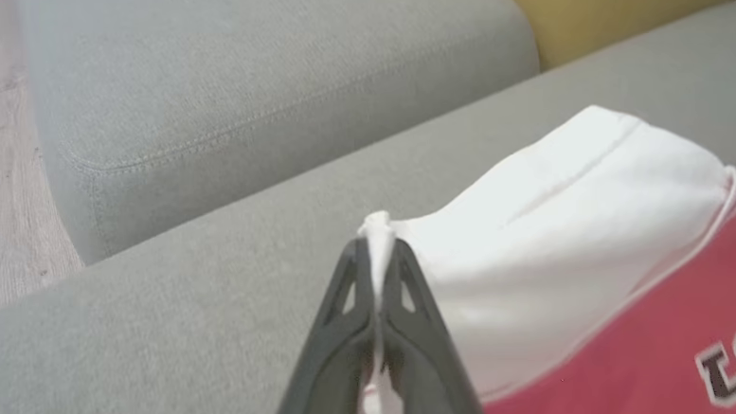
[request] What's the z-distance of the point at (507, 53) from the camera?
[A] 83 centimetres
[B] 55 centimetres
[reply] [B]
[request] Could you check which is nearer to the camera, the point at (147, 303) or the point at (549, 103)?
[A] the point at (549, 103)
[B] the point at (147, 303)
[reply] [B]
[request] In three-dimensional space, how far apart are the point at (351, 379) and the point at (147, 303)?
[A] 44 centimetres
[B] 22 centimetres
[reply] [B]
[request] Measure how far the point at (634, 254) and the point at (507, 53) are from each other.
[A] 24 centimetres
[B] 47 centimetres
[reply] [B]
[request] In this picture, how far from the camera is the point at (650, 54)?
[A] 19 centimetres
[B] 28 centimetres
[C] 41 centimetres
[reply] [C]
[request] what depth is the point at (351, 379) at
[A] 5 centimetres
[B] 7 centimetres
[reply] [B]
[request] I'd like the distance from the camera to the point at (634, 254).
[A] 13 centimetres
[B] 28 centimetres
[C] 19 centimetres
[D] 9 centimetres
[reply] [A]
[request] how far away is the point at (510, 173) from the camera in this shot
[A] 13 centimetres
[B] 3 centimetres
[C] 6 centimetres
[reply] [A]
